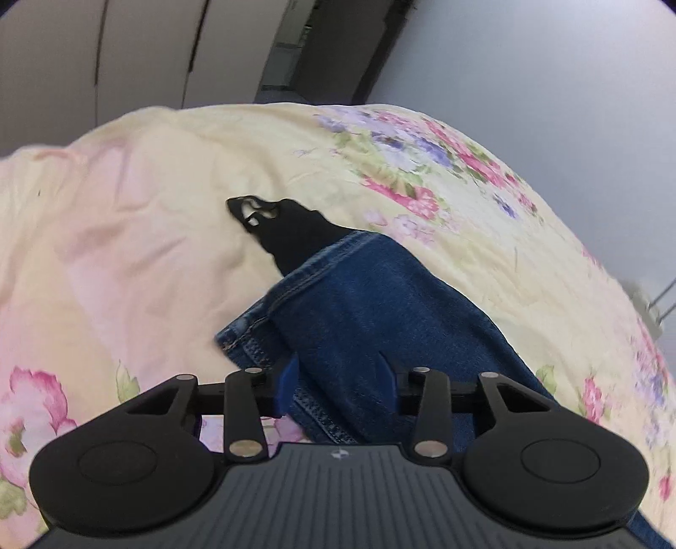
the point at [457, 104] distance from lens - 1738 mm
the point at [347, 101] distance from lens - 1964 mm
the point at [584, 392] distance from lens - 343 mm
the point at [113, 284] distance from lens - 175 mm
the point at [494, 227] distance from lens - 517 mm
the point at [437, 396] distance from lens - 83 mm
